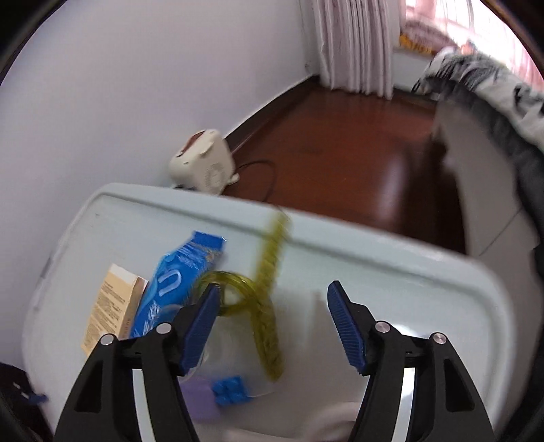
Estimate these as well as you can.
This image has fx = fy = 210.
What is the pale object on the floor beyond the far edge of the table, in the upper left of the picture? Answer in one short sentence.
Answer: It is a white block with a dark cable, which looks like a charger or power adapter.
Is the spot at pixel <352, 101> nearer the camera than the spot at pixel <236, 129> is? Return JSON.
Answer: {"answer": false}
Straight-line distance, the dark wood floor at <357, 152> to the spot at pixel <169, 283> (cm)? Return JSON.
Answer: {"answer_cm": 92.9}
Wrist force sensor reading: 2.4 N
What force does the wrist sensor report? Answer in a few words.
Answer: 2.4 N
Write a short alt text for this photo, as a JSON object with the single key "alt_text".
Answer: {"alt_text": "A black two-fingered gripper above a white table with small colourful items on it, and a dark wood floor beyond."}
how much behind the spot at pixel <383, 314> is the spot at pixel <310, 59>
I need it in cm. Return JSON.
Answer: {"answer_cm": 105.7}
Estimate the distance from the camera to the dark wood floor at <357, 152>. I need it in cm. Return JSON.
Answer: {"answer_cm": 84.1}
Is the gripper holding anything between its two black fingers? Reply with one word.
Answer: No
